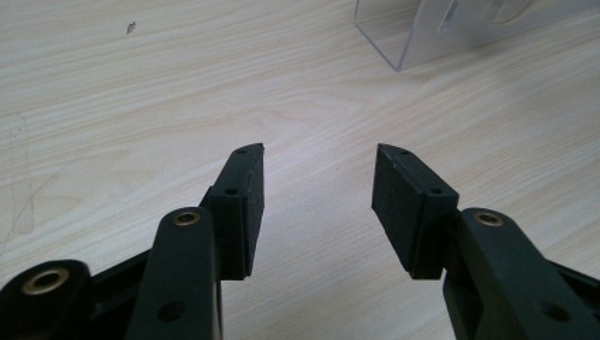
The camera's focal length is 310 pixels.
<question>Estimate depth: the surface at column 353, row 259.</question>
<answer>Close to 156 millimetres.</answer>
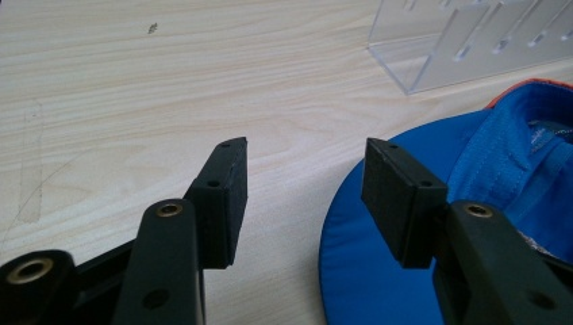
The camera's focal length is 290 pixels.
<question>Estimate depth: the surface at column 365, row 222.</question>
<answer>Close to 137 millimetres.</answer>
